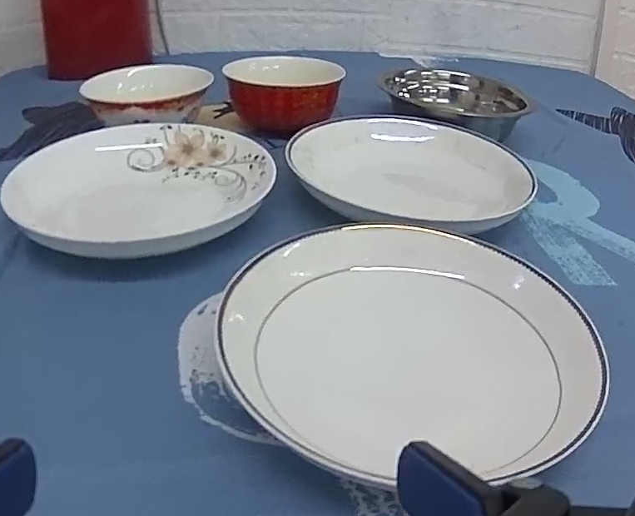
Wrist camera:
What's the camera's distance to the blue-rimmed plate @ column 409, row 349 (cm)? 28.8 centimetres
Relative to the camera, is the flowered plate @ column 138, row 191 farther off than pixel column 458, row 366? yep
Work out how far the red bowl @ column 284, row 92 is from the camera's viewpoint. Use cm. 48.6 centimetres
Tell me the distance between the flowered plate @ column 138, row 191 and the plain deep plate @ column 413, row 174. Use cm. 20.2 centimetres
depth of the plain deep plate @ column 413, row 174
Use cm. 46.4 centimetres
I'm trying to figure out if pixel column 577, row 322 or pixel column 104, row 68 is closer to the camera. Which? pixel column 577, row 322
